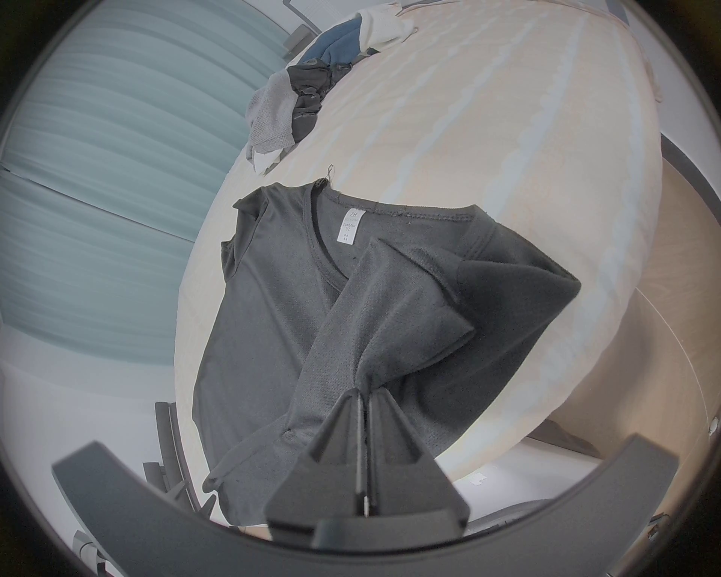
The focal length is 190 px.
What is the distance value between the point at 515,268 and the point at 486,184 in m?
0.06

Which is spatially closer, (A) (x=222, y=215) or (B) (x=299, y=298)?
(B) (x=299, y=298)

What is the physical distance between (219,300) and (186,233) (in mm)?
1414

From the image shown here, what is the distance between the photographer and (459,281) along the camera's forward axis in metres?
0.09

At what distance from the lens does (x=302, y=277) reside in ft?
0.60

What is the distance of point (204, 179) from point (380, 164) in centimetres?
159.1

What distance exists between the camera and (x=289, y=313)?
0.18 metres

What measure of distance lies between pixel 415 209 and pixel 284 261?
152mm

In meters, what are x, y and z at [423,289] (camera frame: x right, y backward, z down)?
(0.033, -0.101, 0.001)

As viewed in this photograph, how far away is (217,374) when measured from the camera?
0.902 ft

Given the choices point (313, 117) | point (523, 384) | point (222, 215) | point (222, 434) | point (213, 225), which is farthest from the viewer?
point (213, 225)

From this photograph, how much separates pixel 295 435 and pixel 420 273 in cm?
15.3

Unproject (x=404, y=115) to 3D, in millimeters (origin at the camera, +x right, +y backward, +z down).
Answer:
(46, -158, -180)

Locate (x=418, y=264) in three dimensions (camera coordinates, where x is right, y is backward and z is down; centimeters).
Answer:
(3.2, -10.5, -1.3)

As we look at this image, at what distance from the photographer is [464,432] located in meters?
0.08

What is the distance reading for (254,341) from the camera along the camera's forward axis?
21.5 centimetres

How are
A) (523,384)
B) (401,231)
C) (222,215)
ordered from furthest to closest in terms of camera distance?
(222,215), (401,231), (523,384)

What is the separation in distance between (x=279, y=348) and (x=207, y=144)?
1.61 m

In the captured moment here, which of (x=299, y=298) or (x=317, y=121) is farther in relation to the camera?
(x=317, y=121)

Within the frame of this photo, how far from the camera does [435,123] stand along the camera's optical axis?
13.3cm

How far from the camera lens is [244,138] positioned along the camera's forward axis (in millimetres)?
1053

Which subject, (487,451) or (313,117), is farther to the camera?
(313,117)

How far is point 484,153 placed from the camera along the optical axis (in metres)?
0.10
